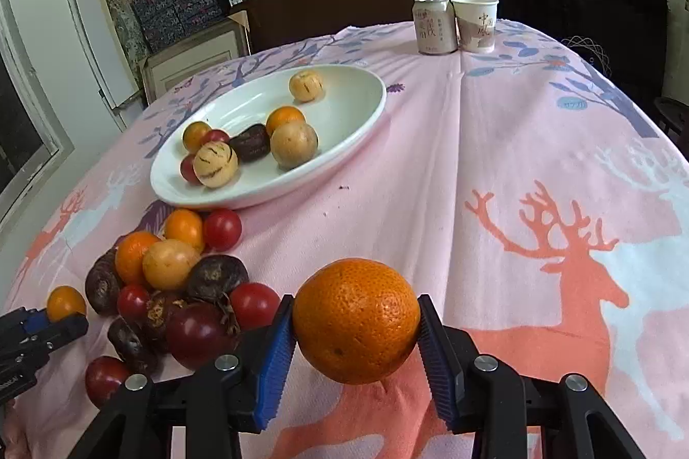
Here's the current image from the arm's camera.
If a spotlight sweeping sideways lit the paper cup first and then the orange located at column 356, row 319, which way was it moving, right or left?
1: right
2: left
2
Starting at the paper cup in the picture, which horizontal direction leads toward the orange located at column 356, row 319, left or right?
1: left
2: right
1
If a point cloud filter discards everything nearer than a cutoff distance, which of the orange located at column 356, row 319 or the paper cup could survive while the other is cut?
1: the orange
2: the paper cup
2
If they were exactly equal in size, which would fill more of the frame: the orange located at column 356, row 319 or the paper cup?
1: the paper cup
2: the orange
2
